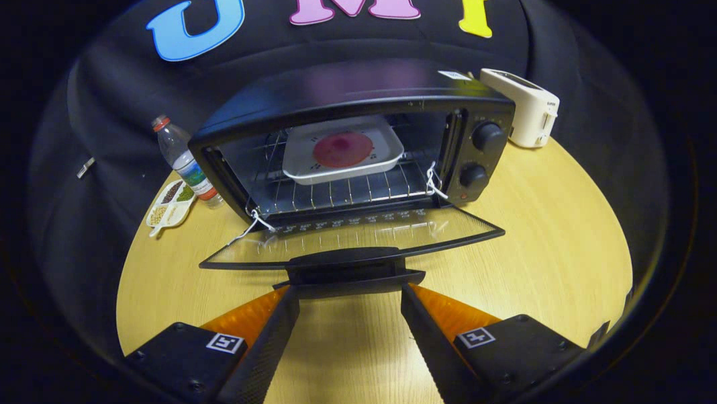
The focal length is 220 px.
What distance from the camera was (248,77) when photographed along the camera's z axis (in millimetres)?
440

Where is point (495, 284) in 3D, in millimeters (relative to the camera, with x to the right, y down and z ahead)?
(174, 121, 213)

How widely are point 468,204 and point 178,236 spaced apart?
527mm

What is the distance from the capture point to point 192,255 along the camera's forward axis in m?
0.275

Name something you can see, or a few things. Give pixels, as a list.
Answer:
- door handle (346,261)
- toaster oven (353,145)

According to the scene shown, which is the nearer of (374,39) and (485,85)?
(485,85)

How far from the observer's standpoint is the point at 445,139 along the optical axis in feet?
0.699

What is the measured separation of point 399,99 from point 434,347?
19.6 centimetres

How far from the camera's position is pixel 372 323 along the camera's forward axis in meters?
0.202

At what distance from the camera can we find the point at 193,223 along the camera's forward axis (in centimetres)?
32.7

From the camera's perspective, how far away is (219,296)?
22.6 centimetres

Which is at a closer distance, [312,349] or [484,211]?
[312,349]

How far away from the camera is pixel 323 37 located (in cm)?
38.8

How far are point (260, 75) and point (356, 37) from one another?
0.286 metres

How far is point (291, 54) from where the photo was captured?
41.6cm

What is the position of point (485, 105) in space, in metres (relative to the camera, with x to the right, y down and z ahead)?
(0.127, -0.107, 0.164)

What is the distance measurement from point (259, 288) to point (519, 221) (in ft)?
1.304

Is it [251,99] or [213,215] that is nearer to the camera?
[251,99]
